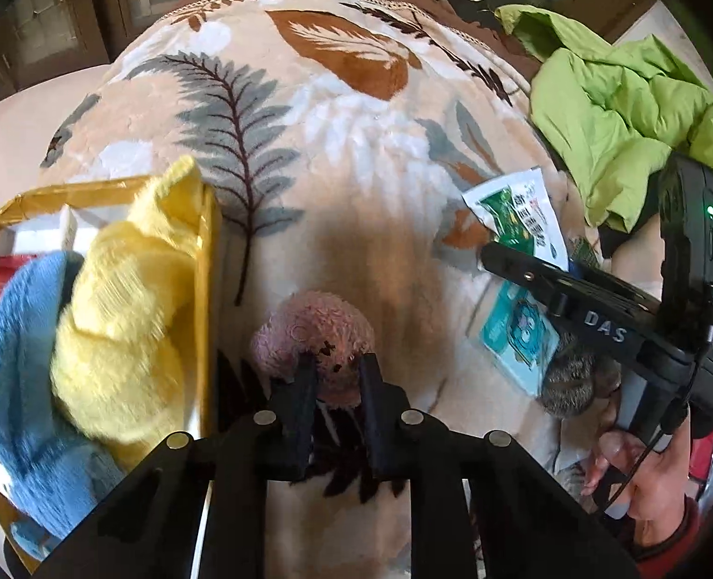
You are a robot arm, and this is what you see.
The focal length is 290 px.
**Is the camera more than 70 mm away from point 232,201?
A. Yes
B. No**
A. Yes

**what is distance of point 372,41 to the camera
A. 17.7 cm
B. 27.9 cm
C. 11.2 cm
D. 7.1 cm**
A. 17.7 cm

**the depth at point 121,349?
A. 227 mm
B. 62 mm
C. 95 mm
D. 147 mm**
B. 62 mm

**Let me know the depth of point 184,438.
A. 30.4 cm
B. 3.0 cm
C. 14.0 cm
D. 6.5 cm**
D. 6.5 cm

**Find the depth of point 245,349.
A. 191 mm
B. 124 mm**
B. 124 mm

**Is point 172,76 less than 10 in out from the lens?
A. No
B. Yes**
B. Yes

